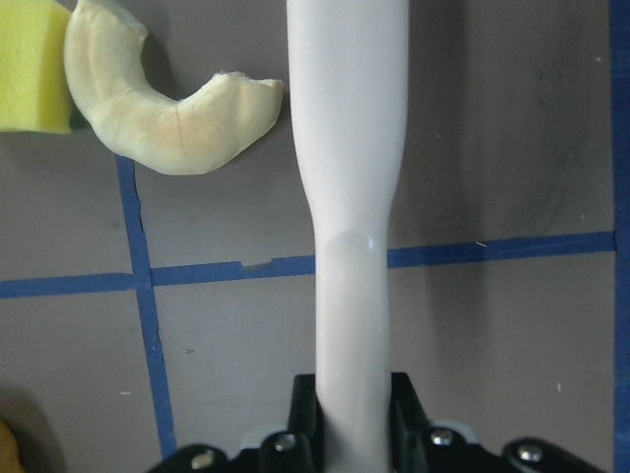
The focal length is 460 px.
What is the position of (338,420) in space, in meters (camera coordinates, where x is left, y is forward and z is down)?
(-0.007, 0.137, 0.055)

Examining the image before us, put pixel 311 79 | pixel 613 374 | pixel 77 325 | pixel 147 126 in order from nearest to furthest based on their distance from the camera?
1. pixel 311 79
2. pixel 147 126
3. pixel 613 374
4. pixel 77 325

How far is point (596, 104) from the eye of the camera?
212 mm

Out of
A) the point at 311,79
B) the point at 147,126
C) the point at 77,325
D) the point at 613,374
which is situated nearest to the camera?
the point at 311,79

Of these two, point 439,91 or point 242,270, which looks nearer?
point 439,91

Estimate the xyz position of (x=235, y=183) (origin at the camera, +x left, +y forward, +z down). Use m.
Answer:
(0.041, 0.233, -0.028)

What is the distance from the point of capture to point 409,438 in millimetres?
122

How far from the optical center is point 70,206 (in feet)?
0.80

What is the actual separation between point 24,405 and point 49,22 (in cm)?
20.9

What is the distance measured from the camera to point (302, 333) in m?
0.24

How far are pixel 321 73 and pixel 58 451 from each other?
0.865 feet

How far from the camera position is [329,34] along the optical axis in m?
0.15

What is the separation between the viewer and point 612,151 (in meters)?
0.21

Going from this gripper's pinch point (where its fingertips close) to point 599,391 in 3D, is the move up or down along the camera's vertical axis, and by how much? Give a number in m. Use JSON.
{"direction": "down", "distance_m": 0.021}

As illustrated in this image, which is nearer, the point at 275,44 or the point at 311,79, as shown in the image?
the point at 311,79

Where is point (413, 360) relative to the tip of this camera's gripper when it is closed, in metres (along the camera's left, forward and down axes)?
(-0.039, 0.079, 0.006)

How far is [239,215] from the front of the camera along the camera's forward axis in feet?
0.77

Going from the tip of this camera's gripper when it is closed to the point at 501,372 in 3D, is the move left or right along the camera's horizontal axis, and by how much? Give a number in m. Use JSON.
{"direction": "right", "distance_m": 0.083}

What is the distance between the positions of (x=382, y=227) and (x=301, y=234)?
0.09 metres

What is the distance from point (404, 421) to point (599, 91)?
7.09 inches

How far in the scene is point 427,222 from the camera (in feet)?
0.74

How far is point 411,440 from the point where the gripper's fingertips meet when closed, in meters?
0.04

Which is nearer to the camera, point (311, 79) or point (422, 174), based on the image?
point (311, 79)

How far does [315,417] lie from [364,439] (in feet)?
0.06

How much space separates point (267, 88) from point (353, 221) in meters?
0.09

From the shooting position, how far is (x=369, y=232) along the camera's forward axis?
14.7 centimetres

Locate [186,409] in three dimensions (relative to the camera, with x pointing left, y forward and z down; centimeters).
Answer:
(7.3, 25.5, 9.6)
